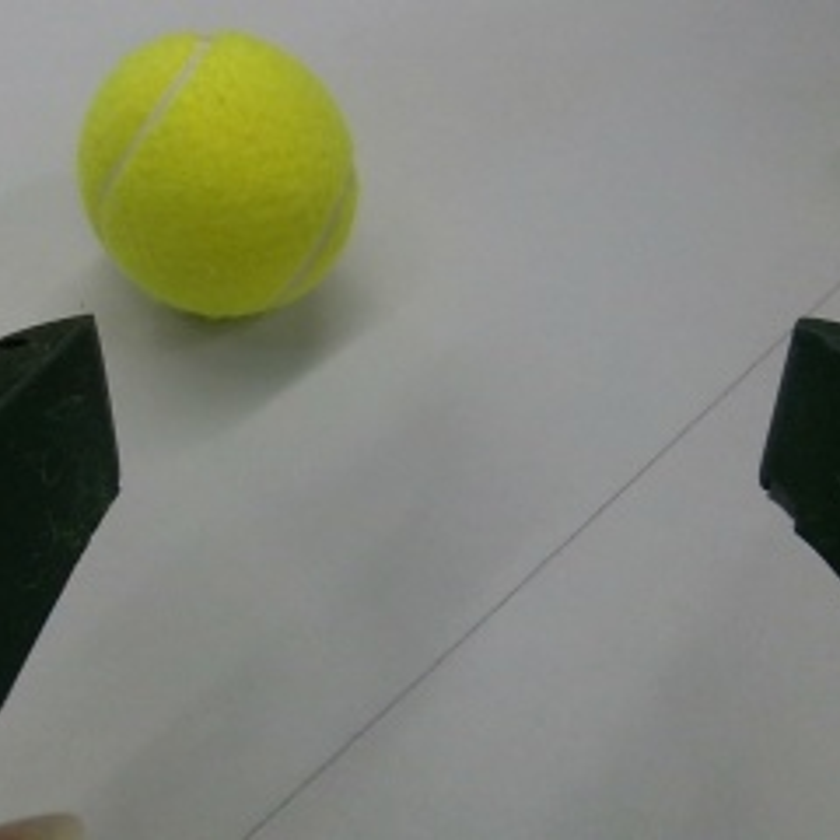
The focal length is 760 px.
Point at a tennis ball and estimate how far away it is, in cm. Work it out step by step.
Pixel: (215, 145)
Edge pixels: (82, 183), (351, 168)
Size in pixels = √((351 − 82)² + (183 − 168)²) = 269 px
True size ≈ 6.0 cm
Distance from the camera = focal length × true size / size in pixels = 760 × 6.0 / 269 = 17.0 cm
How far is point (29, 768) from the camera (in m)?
0.14
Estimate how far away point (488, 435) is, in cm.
19.6
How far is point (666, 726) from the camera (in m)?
0.16
